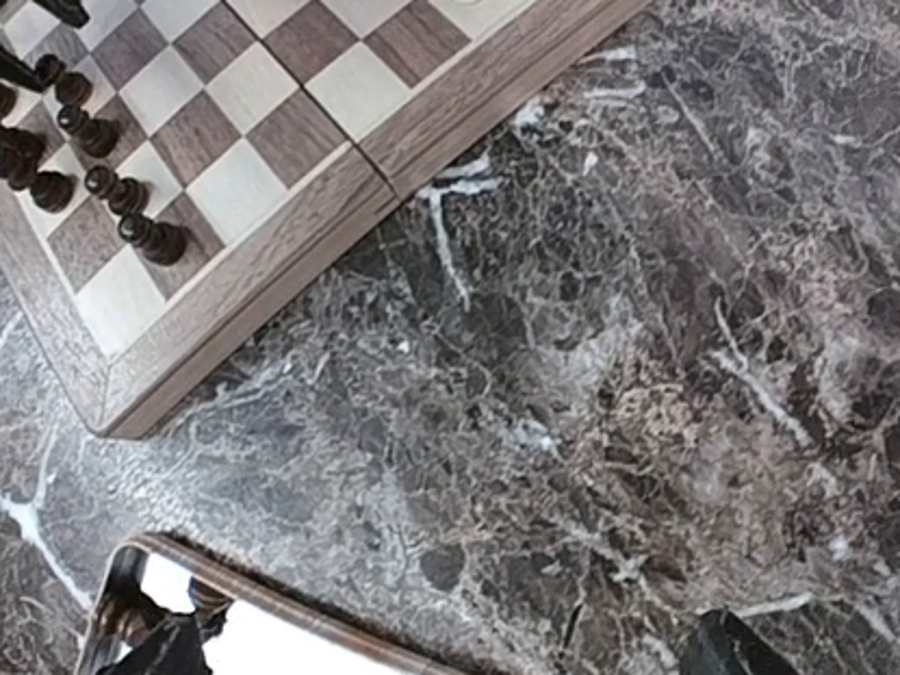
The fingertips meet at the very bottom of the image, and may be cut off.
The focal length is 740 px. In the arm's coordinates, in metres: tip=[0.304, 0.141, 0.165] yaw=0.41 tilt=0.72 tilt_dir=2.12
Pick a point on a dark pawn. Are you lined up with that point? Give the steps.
Dark pawn: at (159, 244)
Where the gripper would land if it went straight down: (507, 550)
Offset right in the picture ~ -0.117 m
Offset up in the picture ~ 0.104 m
Picture right, in the arm's axes = (cos(yaw), sin(yaw)) = (cos(0.41), sin(0.41)) = (0.917, 0.399)
Picture up, in the arm's axes = (-sin(yaw), cos(yaw)) = (-0.399, 0.917)
Move = offset right * picture right + offset up * picture up = -0.117 * (0.917, 0.399) + 0.104 * (-0.399, 0.917) = (-0.149, 0.049) m
Target = tip + move = (0.304, 0.141) + (-0.149, 0.049) = (0.155, 0.190) m
Length of the move = sqrt((-0.149)**2 + 0.049**2) = 0.157 m
Lined up (within 0.02 m)? 0.157 >= 0.02, so no
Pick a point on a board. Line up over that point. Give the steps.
Board: at (289, 77)
Where the gripper would land if it went straight down: (507, 550)
Offset right in the picture ~ -0.075 m
Offset up in the picture ~ 0.171 m
Picture right, in the arm's axes = (cos(yaw), sin(yaw)) = (cos(0.41), sin(0.41)) = (0.917, 0.399)
Picture up, in the arm's axes = (-sin(yaw), cos(yaw)) = (-0.399, 0.917)
Move = offset right * picture right + offset up * picture up = -0.075 * (0.917, 0.399) + 0.171 * (-0.399, 0.917) = (-0.137, 0.127) m
Target = tip + move = (0.304, 0.141) + (-0.137, 0.127) = (0.167, 0.268) m
Length of the move = sqrt((-0.137)**2 + 0.127**2) = 0.187 m
Lined up before moving (within 0.02 m)? 0.187 >= 0.02, so no
